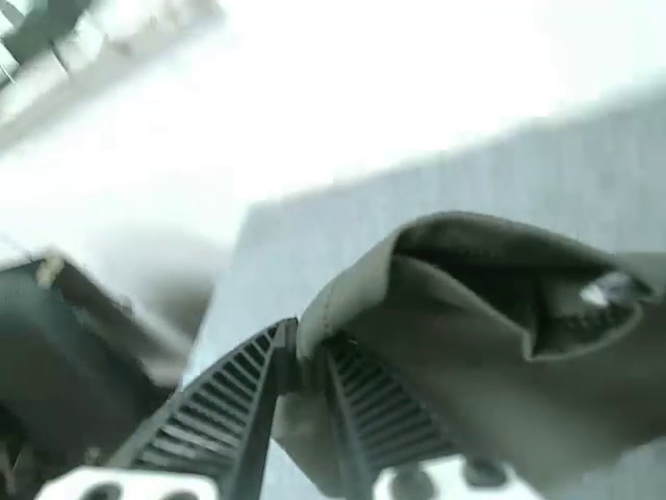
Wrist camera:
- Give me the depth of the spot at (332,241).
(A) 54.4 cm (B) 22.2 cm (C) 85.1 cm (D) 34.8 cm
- A
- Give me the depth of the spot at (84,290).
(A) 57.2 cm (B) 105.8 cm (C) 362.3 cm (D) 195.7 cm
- B
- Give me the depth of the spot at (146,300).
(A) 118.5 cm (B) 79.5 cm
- A
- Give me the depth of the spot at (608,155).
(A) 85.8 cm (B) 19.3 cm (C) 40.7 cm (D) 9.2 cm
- C
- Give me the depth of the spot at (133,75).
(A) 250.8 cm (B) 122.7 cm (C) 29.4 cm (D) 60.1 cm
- D
